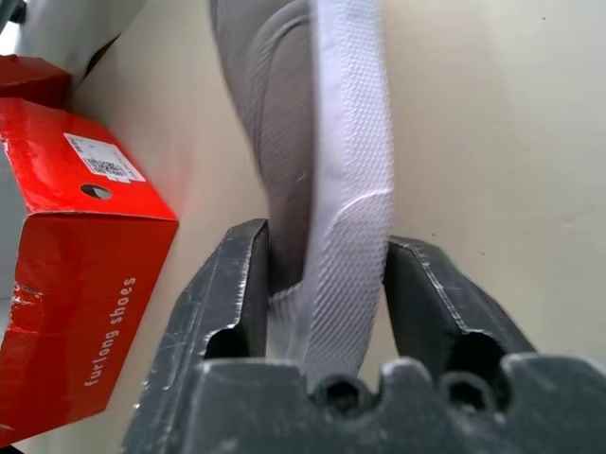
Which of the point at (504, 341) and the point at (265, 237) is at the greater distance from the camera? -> the point at (265, 237)
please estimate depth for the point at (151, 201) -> 241 millimetres
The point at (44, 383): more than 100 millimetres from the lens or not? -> yep
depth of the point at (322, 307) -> 79 millimetres
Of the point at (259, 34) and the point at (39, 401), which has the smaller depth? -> the point at (259, 34)
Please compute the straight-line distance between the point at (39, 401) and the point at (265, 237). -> 259 millimetres
